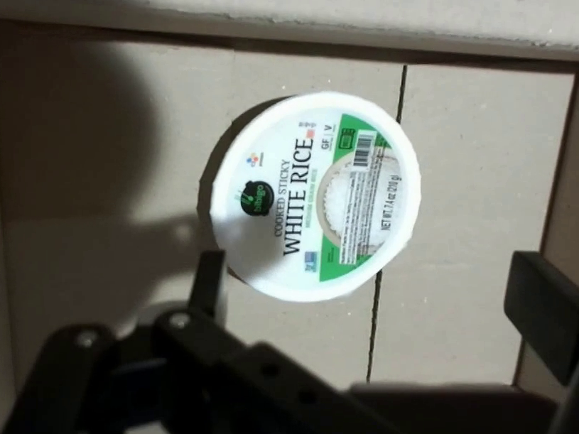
(1) Need depth of the round white rice tub located at (314, 199) from the camera.
Solution: 0.334 metres.
(2) Need depth of the spot at (136, 57) from the camera.
Solution: 0.300 metres.
(3) Need depth of the spot at (242, 79) from the camera.
Solution: 0.323 metres.
(4) Need depth of the spot at (506, 232) from the camera.
Solution: 0.407 metres.
